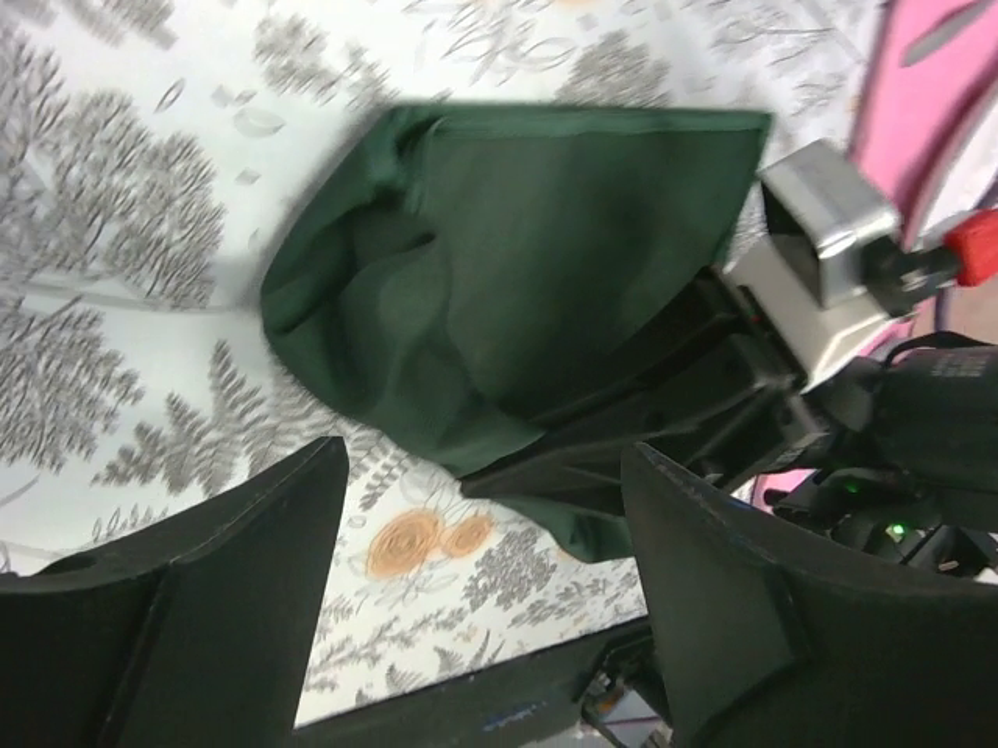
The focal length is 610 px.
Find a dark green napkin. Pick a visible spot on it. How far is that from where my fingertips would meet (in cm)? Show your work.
Where the fingertips would meet: at (481, 453), depth: about 14.9 cm
Dark green napkin: at (479, 253), depth: about 22.1 cm
Ahead = object depth - fingertip depth = 22.1 - 14.9 = 7.2 cm
Right of the fingertips: about -0.1 cm
Down from the fingertips: about -6.4 cm
Straight-line distance = sqrt(ahead^2 + right^2 + down^2) = sqrt(7.2^2 + (-0.1)^2 + (-6.4)^2) = 9.6 cm
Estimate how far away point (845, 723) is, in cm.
6.1
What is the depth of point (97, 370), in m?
0.161
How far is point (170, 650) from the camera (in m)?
0.068
